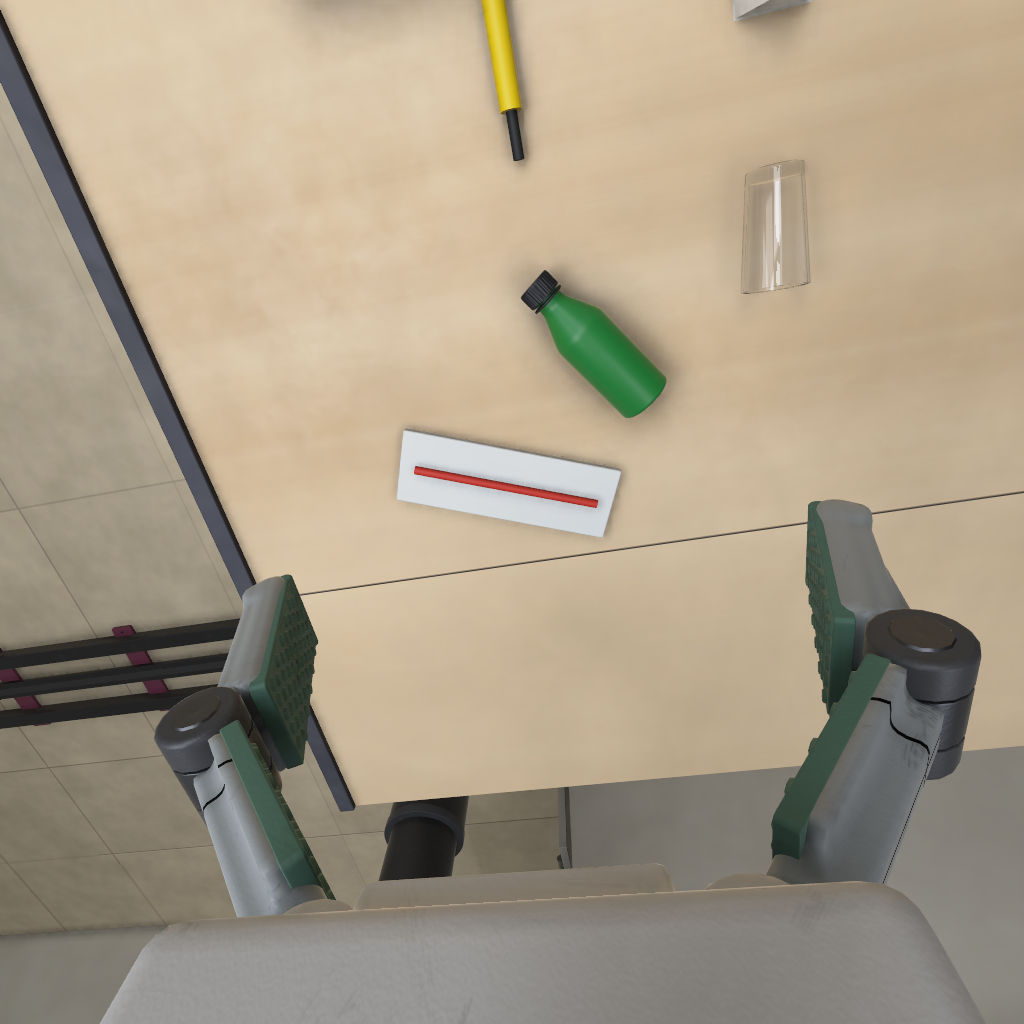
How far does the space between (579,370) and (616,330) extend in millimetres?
41

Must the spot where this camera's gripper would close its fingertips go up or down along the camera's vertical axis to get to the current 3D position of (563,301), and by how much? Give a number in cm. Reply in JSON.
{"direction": "up", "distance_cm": 17.7}

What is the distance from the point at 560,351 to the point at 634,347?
0.057 metres

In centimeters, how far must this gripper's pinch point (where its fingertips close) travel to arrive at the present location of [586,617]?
44.4

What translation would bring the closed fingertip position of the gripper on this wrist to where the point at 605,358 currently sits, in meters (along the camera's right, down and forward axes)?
(0.063, -0.135, 0.272)

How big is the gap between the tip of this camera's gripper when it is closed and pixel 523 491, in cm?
35.9

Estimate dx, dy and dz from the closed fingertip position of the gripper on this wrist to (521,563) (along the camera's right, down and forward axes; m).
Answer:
(0.001, 0.034, 0.406)

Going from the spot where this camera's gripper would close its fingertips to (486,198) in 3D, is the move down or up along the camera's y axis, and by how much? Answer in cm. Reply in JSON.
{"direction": "up", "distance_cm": 25.6}

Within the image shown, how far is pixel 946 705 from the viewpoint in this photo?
9.0 cm

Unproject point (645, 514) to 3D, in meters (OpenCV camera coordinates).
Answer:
(0.126, 0.002, 0.533)

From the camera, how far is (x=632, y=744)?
65.8 cm

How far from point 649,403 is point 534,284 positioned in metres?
0.126

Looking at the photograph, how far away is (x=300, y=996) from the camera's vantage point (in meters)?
0.050

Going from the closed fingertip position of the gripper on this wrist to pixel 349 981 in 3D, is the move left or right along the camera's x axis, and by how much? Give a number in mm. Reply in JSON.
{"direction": "left", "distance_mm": 23}

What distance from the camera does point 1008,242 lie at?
42.3cm

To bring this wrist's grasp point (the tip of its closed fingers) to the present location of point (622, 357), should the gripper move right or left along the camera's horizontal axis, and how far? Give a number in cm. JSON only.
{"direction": "right", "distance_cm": 7.6}

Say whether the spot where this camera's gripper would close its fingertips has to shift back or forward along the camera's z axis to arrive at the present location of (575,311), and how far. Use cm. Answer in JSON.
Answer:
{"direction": "forward", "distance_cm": 26.7}

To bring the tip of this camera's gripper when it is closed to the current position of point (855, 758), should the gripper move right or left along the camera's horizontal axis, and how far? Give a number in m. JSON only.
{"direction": "right", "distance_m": 0.038}

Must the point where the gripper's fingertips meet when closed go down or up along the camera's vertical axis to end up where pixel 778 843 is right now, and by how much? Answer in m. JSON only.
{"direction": "down", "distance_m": 0.025}

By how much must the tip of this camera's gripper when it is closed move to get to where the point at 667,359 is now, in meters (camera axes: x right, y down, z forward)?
(0.122, -0.146, 0.315)
